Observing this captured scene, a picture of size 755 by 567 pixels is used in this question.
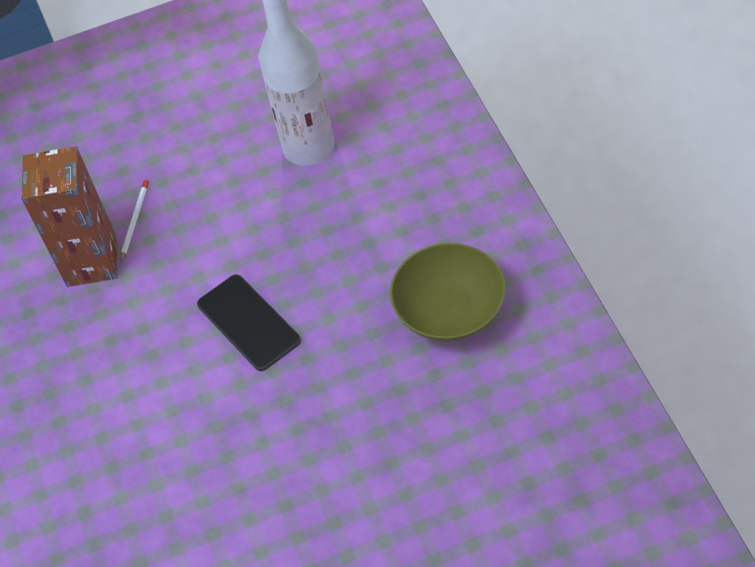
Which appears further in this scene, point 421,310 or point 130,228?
point 130,228

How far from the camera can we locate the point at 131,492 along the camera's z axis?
1713mm

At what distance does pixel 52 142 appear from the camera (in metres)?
2.063

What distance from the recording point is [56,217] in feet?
5.854

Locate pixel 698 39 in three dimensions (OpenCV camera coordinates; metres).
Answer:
(0.739, -0.561, 3.224)

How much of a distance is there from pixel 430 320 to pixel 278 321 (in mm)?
198

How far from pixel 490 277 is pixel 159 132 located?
0.567 metres

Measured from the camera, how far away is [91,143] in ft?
6.735

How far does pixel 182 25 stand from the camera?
2173 millimetres

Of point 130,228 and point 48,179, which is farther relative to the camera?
point 130,228

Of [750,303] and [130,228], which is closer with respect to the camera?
[130,228]

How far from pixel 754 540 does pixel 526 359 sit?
0.973 meters

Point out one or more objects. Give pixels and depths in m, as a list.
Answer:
- phone (248, 322): 1.828 m
- box (69, 215): 1.785 m

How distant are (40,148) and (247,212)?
350mm

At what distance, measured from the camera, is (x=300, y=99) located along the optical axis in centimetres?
187.1

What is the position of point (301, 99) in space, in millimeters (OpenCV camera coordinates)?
(-102, -246, 1872)

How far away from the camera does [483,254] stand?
1.802 metres

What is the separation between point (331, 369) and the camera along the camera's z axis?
1782 millimetres
